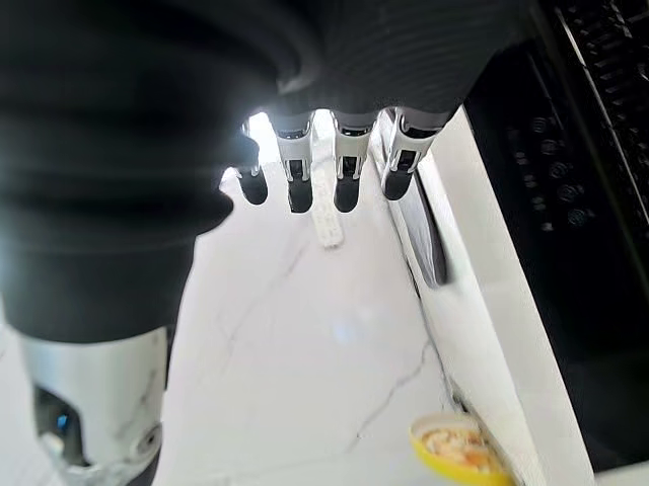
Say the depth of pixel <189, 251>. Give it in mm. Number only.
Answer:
68
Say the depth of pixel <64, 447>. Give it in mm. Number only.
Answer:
63
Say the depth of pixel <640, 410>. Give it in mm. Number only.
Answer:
316
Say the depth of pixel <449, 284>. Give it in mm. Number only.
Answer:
433
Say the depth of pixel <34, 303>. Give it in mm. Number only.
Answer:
53
